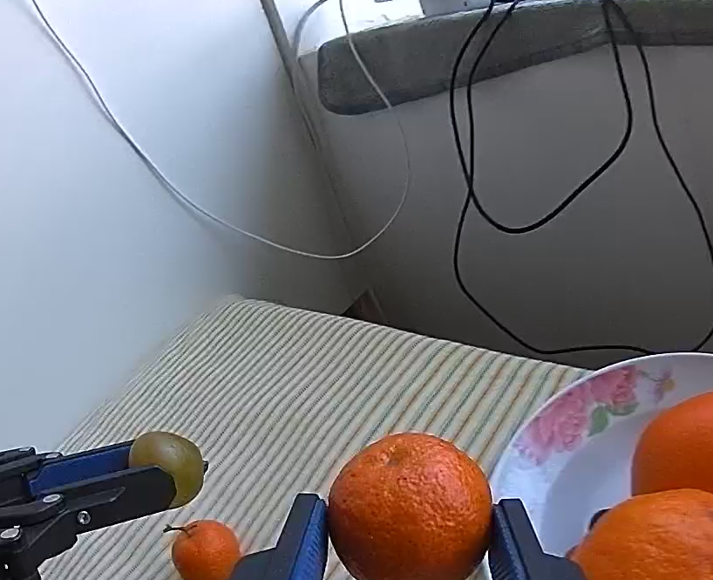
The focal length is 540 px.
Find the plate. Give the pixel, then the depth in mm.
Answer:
(582,401), 236 mm

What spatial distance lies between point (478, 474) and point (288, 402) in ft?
0.849

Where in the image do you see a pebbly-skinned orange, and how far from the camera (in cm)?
(410, 515), 9.9 cm

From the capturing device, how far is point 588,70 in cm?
37.0

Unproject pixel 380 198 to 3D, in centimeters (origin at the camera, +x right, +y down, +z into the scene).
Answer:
(2.6, -10.3, 59.5)

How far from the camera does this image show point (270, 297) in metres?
0.595

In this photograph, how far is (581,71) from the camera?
1.230 feet

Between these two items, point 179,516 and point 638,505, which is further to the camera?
point 179,516

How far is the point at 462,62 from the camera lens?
0.425m

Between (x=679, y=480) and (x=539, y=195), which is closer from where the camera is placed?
(x=679, y=480)

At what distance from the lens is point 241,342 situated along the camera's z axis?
1.468 ft

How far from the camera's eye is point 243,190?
553 millimetres

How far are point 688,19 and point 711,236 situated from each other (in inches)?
7.21

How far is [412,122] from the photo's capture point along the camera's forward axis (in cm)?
50.7

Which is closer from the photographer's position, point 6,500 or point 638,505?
point 638,505

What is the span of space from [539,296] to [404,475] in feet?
1.515

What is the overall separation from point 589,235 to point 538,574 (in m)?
0.429

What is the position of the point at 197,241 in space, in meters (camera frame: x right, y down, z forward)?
(-0.158, -0.052, 0.519)

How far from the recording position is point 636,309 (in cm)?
46.1

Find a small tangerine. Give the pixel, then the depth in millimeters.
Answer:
(205, 551), 242 millimeters
